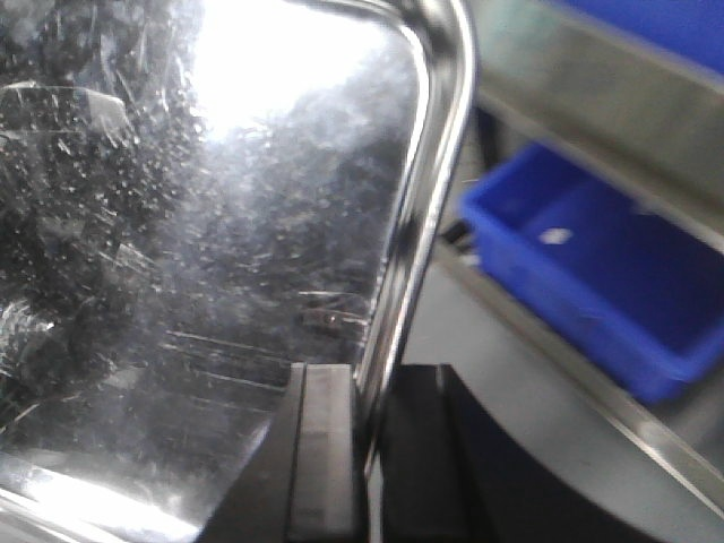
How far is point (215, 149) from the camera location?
0.489 ft

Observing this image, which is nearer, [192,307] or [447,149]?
[447,149]

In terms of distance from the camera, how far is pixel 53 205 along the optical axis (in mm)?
164

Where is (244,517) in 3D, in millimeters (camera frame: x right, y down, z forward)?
(-14, 32, 69)

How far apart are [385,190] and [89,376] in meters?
0.102

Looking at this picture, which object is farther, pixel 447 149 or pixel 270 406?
pixel 270 406

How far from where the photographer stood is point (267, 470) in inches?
3.15

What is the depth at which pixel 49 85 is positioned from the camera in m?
0.157

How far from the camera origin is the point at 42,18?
157mm

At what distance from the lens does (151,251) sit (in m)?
0.158

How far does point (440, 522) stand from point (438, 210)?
0.066 m

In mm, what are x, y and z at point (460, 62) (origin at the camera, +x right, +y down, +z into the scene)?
(21, -41, 122)

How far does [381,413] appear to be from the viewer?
9.9 cm

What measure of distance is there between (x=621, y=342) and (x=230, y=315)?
2.375 feet

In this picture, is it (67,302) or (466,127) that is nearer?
(466,127)

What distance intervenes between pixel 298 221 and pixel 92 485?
96 millimetres

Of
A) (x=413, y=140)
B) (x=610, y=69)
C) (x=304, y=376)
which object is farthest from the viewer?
(x=610, y=69)

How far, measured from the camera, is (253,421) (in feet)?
0.502

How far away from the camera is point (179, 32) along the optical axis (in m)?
0.146

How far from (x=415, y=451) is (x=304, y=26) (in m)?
0.102

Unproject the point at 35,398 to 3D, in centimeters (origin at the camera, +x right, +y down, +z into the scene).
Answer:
(-9.6, 4.3, 16.9)

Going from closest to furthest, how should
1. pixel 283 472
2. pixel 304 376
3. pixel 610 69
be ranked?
1. pixel 283 472
2. pixel 304 376
3. pixel 610 69

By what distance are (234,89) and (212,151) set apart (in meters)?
0.017
